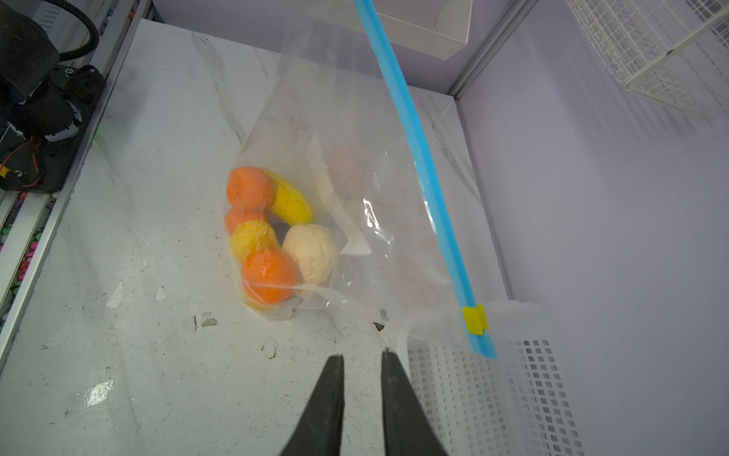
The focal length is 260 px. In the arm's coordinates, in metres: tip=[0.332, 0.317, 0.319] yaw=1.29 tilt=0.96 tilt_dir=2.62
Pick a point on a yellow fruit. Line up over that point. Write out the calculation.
Yellow fruit: pixel (254, 236)
Where the gripper would land: (285, 356)
Gap right in the image ≈ -0.058 m
Gap up in the image ≈ 0.122 m
Image right, in the arm's axes = (cos(yaw), sin(yaw)) = (cos(1.29), sin(1.29)) = (0.277, 0.961)
Image up, in the arm's axes = (-sin(yaw), cos(yaw)) = (-0.961, 0.277)
Move = gap right · image right + gap up · image up = -0.058 · (0.277, 0.961) + 0.122 · (-0.961, 0.277) = (-0.133, -0.022) m
Goal = tip + move = (0.332, 0.317) + (-0.133, -0.022) = (0.199, 0.295) m
Length of the move = √((-0.133)² + (-0.022)²) = 0.135 m
Lined up before moving (within 0.02 m)? 0.135 ≥ 0.02, so no
